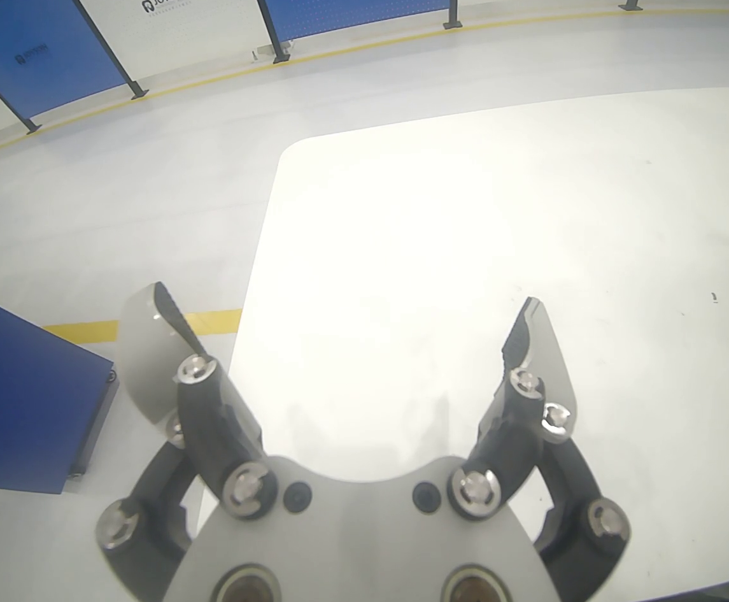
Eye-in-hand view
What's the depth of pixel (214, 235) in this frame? Its depth is about 1.43 m.
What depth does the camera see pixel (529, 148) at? It's 0.42 m away.
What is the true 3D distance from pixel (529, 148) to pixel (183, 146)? Somewhere around 2.37 m.
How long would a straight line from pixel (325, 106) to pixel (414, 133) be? About 1.85 m, straight-line.
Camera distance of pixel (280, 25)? Close to 2.39 m.
